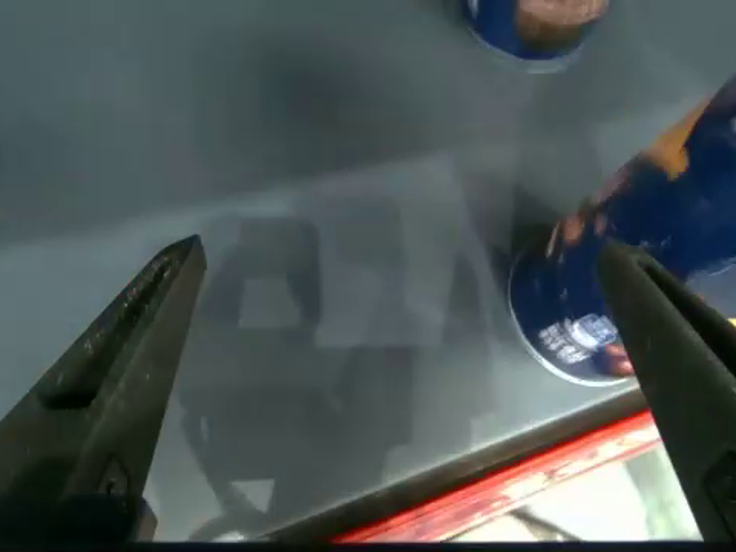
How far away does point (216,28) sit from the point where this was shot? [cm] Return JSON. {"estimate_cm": 22.5}
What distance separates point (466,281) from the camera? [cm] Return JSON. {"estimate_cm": 20.4}
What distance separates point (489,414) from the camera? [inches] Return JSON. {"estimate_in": 7.3}
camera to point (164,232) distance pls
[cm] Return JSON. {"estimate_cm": 19.0}
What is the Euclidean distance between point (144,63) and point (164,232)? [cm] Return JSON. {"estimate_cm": 8.0}
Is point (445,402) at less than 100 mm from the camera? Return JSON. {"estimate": false}
